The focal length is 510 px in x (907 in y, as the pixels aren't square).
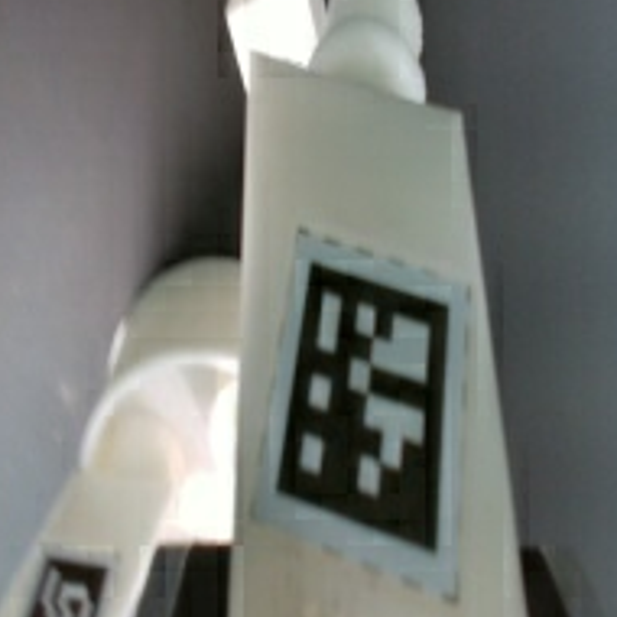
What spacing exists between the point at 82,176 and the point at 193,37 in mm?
51

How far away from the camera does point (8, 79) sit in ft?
0.56

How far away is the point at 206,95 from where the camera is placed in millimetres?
170

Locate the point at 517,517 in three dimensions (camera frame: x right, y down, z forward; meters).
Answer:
(0.097, 0.055, 0.236)

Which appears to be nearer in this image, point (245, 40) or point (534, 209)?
point (245, 40)

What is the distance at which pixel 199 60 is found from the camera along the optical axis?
166 millimetres

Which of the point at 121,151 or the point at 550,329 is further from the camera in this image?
the point at 550,329

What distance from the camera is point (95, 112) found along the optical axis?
173mm

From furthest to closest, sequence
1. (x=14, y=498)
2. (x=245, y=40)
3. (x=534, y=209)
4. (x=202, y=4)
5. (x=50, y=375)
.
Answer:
(x=14, y=498), (x=50, y=375), (x=534, y=209), (x=202, y=4), (x=245, y=40)

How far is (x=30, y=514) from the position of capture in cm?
24.3

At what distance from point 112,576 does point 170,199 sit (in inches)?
2.88

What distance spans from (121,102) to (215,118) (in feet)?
0.10

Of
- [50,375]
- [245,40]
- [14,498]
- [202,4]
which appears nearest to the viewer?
[245,40]

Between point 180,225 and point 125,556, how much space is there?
6.6cm

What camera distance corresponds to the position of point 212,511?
0.734 feet

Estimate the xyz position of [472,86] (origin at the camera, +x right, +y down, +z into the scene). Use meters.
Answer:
(0.054, -0.041, 0.167)

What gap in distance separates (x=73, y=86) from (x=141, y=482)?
0.259 feet

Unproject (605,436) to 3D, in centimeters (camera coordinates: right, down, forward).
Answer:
(12.8, 3.1, 21.8)

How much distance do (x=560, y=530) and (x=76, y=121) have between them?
0.741 feet

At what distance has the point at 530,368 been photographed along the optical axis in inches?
8.11

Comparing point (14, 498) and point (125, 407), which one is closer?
point (125, 407)

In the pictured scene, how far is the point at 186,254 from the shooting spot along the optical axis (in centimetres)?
19.2

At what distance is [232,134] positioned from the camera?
0.17 m
